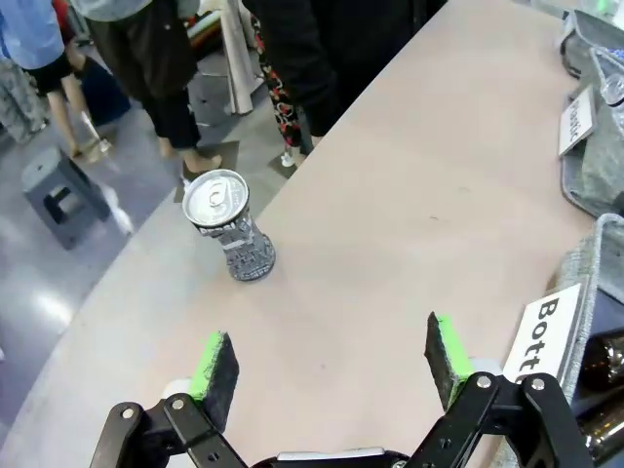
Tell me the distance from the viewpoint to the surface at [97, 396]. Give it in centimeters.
about 111.3 cm
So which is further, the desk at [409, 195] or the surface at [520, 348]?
the desk at [409, 195]
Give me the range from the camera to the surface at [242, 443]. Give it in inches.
about 10.2 in
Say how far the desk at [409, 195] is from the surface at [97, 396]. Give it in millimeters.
about 1375 mm
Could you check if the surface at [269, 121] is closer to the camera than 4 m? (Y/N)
Y
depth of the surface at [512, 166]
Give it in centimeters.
about 39.1 cm
